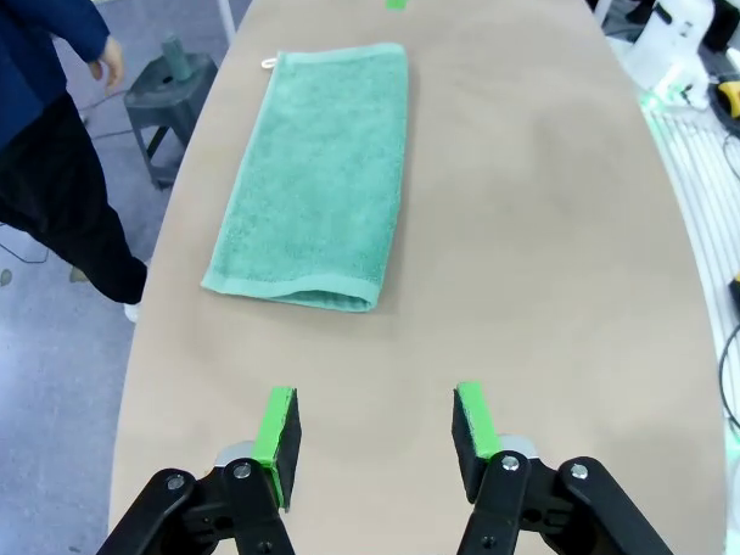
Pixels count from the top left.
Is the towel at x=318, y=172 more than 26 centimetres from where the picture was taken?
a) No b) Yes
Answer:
b) Yes
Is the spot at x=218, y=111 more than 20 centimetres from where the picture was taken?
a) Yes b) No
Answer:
a) Yes
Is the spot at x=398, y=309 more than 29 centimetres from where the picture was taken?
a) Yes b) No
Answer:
a) Yes
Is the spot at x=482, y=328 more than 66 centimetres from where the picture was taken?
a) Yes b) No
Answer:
b) No
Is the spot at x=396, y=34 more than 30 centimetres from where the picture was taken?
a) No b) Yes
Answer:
b) Yes
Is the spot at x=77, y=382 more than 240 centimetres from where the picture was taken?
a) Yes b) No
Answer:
b) No
